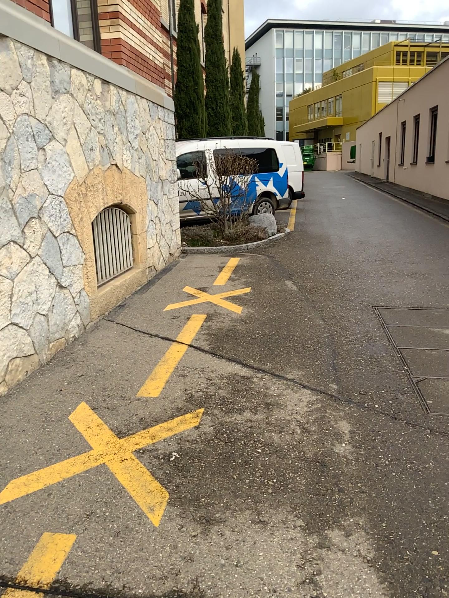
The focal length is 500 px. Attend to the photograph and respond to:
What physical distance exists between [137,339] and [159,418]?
4.55 feet

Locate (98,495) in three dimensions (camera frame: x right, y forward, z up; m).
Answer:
(-0.57, 2.28, -0.93)

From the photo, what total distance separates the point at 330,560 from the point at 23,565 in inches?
46.3

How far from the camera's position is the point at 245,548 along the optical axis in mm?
1968

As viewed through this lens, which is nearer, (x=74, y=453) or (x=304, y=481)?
(x=304, y=481)

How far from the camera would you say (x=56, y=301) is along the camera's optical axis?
3865 mm

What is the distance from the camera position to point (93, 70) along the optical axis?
14.2 feet

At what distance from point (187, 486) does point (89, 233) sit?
2.78m

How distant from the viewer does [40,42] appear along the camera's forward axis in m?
3.60

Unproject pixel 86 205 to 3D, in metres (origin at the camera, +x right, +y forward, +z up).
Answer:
(-1.22, 4.44, 0.78)

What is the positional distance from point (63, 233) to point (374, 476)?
9.53ft

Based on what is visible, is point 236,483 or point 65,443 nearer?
point 236,483

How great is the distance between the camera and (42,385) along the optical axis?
11.2 ft

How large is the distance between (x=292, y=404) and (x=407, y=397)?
0.76 meters

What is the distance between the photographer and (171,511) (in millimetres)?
2182

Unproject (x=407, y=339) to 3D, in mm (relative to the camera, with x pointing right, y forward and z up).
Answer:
(1542, 4184, -390)

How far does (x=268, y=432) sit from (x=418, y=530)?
0.94 m

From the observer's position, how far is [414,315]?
4.73 m

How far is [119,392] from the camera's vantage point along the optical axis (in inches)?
129

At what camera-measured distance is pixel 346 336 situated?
167 inches

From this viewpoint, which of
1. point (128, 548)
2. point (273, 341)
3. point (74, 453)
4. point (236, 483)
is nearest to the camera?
point (128, 548)

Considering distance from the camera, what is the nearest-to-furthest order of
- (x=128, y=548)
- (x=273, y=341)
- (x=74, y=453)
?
(x=128, y=548)
(x=74, y=453)
(x=273, y=341)
